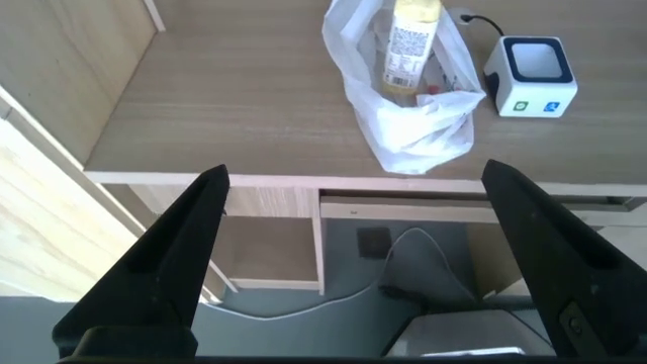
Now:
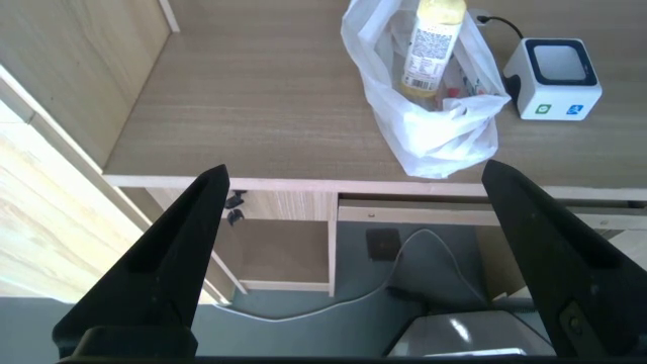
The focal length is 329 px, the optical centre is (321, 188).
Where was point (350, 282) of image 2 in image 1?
[340, 280]
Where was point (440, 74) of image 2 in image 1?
[419, 71]
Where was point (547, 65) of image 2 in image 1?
[524, 62]
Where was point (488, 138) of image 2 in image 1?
[464, 133]
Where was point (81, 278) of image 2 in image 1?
[68, 276]
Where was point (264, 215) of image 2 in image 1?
[247, 212]
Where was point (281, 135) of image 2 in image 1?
[262, 133]
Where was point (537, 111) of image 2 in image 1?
[514, 108]
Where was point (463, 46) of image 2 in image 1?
[441, 43]
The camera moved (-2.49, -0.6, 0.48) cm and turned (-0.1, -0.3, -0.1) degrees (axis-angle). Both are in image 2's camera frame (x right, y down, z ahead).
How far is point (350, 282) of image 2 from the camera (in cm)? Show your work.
Match in image 1: (340, 280)
Lens distortion: small
With the camera's turn undone = (340, 280) rotated by (0.1, 0.3, 0.1) degrees = (342, 279)
Parallax in x = 342 - 350 = -8 px, too small to triangulate
Estimated depth: about 100.9 cm
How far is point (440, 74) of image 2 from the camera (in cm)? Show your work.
Match in image 1: (419, 71)
Lens distortion: small
With the camera's turn undone = (419, 71) rotated by (0.1, 0.3, 0.1) degrees = (421, 70)
Parallax in x = 421 - 440 = -19 px
Pixels from centre = 421 - 321 = 100 px
Depth = (focal length * move right - pixels from centre * move ahead) / parallax = (329 * (-2.49) - 100 * 0.48) / (-19) = (-819.21 - 48) / (-19) = -867.21 / (-19) = 45.6 cm
